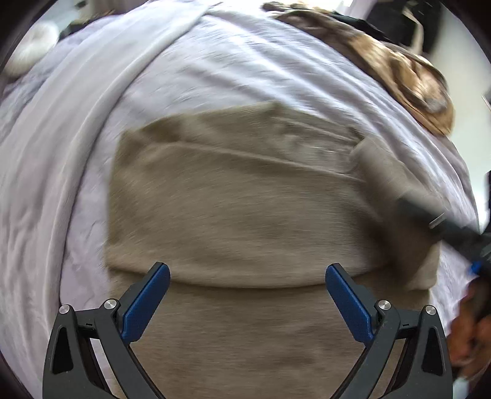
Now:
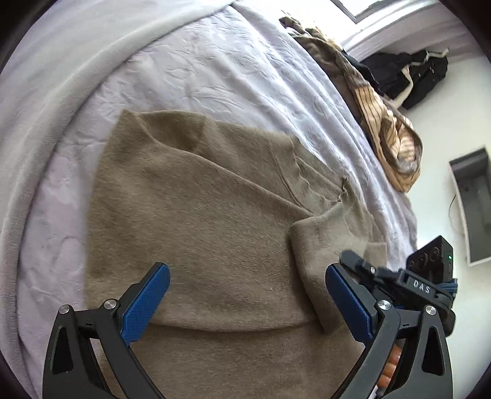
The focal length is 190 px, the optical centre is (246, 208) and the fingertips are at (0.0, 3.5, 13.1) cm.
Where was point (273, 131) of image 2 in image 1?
[251, 104]
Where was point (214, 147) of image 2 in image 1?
[195, 133]
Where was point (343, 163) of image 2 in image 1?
[346, 112]
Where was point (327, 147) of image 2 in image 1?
[322, 102]
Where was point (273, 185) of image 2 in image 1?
[253, 148]
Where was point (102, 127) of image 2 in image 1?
[111, 148]
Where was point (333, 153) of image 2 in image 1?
[330, 105]
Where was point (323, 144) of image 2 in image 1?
[316, 100]
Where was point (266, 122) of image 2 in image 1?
[245, 98]
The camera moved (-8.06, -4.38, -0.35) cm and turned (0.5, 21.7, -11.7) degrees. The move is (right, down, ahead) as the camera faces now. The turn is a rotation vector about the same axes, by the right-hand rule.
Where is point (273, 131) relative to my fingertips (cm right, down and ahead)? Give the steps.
Match in image 1: (251, 104)
Lens distortion: large, but it has little effect on this depth
With the camera's turn undone = (251, 104) rotated by (-0.5, -21.7, 11.7) degrees = (199, 98)
Disparity in x = 199 − 273 = -74 px
Pixels from centre = 199 − 246 = -47 px
Depth = (focal length × move right − pixels from centre × move ahead) ÷ disparity = (190 × (-8.06) − (-47) × (-0.35)) ÷ (-74) = (-1531.4 − 16.45) ÷ (-74) = -1547.85 ÷ (-74) = 20.9 cm
Right of the camera ≈ 3.1 cm
Down from the camera ≈ -9.1 cm
Offset = (right, down, depth) − fingertips = (3.1, -9.1, 20.9) − (0.0, 3.5, 13.1) = (3.1, -12.6, 7.8) cm
Between the fingers? no
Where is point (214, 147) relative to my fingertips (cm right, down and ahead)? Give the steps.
Match in image 1: (195, 133)
Lens distortion: small
With the camera's turn undone = (195, 133) rotated by (-0.5, -21.7, 11.7) degrees = (126, 103)
Disparity in x = 126 − 214 = -88 px
Pixels from centre = 126 − 246 = -120 px
Depth = (focal length × move right − pixels from centre × move ahead) ÷ disparity = (190 × (-8.06) − (-120) × (-0.35)) ÷ (-88) = (-1531.4 − 42) ÷ (-88) = -1573.4 ÷ (-88) = 17.9 cm
Right of the camera ≈ -3.2 cm
Down from the camera ≈ -6.0 cm
Offset = (right, down, depth) − fingertips = (-3.2, -6.0, 17.9) − (0.0, 3.5, 13.1) = (-3.2, -9.5, 4.8) cm
Between the fingers? no
